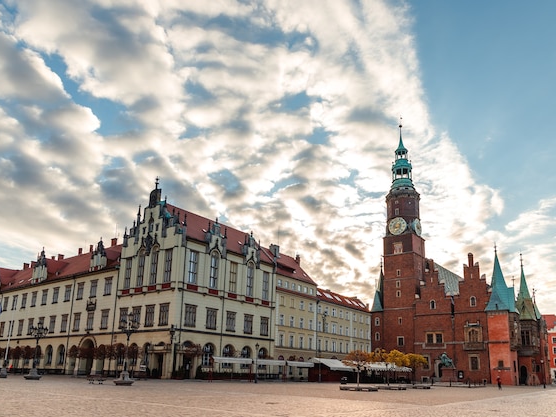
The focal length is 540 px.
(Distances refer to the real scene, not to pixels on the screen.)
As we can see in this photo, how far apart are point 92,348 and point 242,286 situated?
1767 cm

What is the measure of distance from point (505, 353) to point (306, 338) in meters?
29.0

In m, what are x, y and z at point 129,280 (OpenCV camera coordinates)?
(-16.92, 8.22, 61.97)

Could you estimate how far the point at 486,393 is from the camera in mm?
44153

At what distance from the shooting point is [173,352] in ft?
177

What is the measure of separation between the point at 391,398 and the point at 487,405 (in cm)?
587

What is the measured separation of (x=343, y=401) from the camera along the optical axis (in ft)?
90.4

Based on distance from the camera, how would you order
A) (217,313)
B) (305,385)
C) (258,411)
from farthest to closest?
(217,313) → (305,385) → (258,411)

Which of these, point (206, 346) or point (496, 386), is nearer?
point (206, 346)

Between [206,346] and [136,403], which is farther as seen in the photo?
[206,346]

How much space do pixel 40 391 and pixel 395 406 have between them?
17633 millimetres

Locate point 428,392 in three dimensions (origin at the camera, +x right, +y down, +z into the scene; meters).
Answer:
(11.96, 14.63, 42.91)

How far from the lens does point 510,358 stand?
77.6 m

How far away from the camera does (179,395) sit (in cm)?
2785

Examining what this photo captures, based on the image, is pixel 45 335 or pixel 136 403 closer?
pixel 136 403

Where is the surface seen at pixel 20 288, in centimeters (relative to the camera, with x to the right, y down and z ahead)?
(-3703, 1153, 7842)

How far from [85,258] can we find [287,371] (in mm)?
31804

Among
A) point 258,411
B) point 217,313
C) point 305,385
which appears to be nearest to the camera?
point 258,411

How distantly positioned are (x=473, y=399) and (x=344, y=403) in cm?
1248

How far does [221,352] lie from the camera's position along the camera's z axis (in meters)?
59.3

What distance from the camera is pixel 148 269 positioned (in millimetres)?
59780

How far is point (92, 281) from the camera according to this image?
66985mm

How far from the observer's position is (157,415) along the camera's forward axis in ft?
55.4
